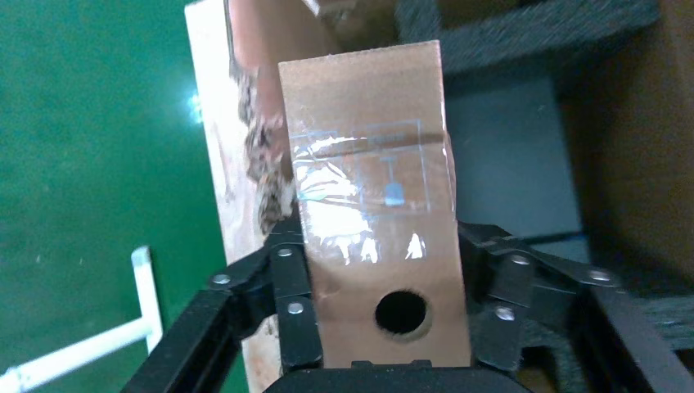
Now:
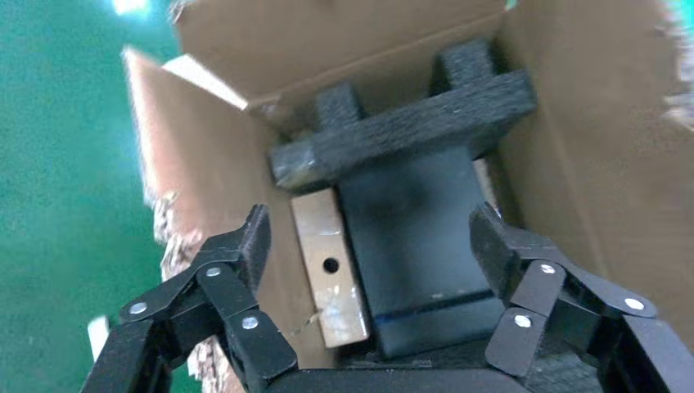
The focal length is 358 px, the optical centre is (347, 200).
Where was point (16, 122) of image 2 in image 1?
[84, 51]
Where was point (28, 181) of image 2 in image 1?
[94, 110]
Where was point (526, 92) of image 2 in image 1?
[640, 5]
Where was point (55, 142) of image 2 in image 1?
[119, 71]
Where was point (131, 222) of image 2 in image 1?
[191, 153]
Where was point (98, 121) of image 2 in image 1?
[160, 51]
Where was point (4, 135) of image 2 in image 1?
[73, 64]
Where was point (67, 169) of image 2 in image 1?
[130, 99]
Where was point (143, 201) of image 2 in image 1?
[203, 132]
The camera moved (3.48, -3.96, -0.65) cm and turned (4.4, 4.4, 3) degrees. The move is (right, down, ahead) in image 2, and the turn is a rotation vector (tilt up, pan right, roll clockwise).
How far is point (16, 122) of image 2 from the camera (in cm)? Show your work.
Same point in image 1: (84, 51)
Lens distortion: small
Corrected for the turn = (84, 51) rotated by (-4.4, -4.4, -3) degrees = (40, 89)
Shift in y = 89 - 122 = -33 px
Pixels from centre = 89 - 200 = -111 px
Depth = (focal length * move down - pixels from centre * move ahead) / shift = (358 * (-3.96) - (-111) * (-0.65)) / (-33) = (-1417.68 - 72.15) / (-33) = -1489.83 / (-33) = 45.1 cm
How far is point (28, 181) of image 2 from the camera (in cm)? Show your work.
Same point in image 1: (94, 110)
Lens distortion: small
Corrected for the turn = (94, 110) rotated by (-4.4, -4.4, -3) degrees = (51, 149)
Shift in y = 149 - 181 = -32 px
Pixels from centre = 149 - 200 = -51 px
Depth = (focal length * move down - pixels from centre * move ahead) / shift = (358 * (-3.96) - (-51) * (-0.65)) / (-32) = (-1417.68 - 33.15) / (-32) = -1450.83 / (-32) = 45.3 cm
